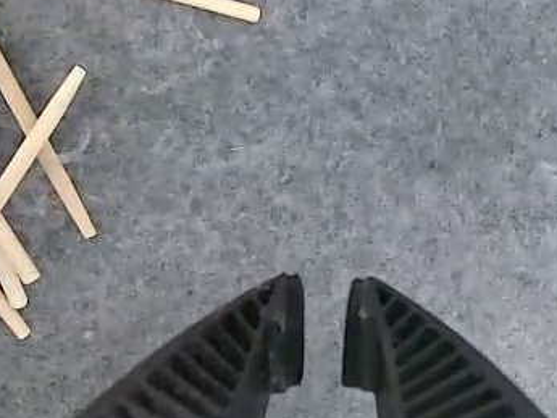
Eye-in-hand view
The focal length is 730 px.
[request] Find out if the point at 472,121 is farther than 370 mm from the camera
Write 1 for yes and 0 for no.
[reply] 0
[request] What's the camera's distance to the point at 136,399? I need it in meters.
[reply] Approximately 0.101 m.
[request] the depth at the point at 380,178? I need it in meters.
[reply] Depth: 0.273 m.
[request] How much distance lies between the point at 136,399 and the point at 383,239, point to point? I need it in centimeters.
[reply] About 18.4 cm.
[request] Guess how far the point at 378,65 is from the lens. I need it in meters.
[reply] Looks like 0.269 m.
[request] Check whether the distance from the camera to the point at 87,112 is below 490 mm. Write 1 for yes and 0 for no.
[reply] 1
